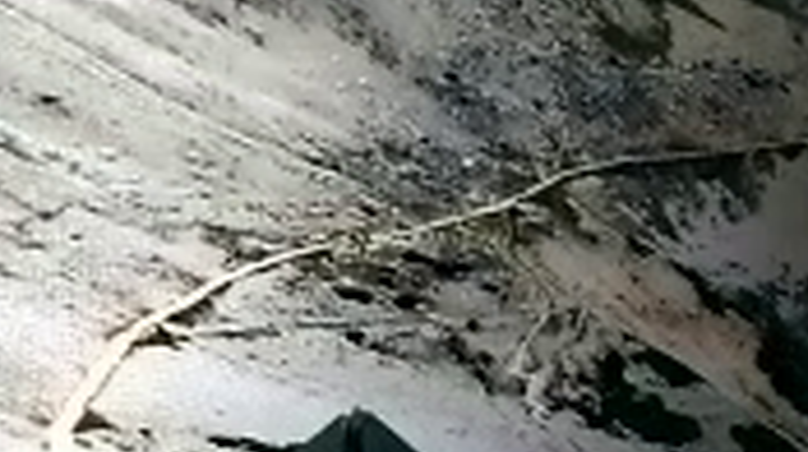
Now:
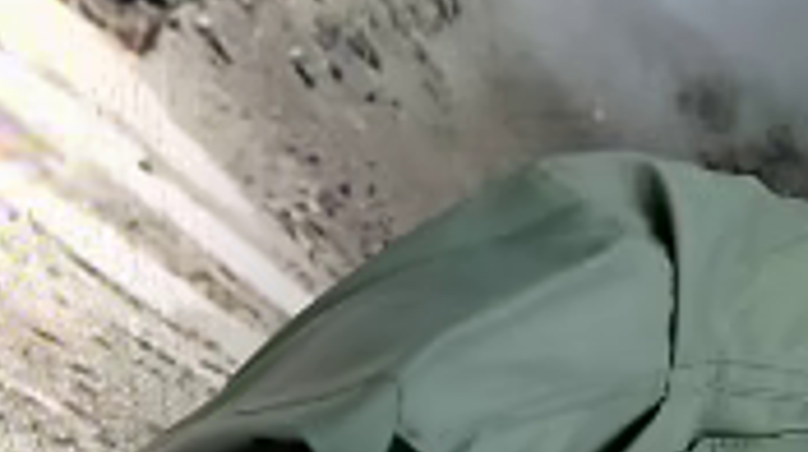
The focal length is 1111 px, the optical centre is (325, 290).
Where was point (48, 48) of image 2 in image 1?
out of view
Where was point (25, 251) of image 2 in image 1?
out of view
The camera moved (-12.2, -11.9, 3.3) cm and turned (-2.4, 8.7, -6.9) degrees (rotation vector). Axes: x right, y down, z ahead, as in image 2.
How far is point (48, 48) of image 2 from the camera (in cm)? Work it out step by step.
Match in image 1: out of view, so can't triangulate
Estimated depth: about 20.9 cm
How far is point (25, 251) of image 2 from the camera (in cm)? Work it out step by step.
Match in image 1: out of view, so can't triangulate
Estimated depth: about 21.2 cm
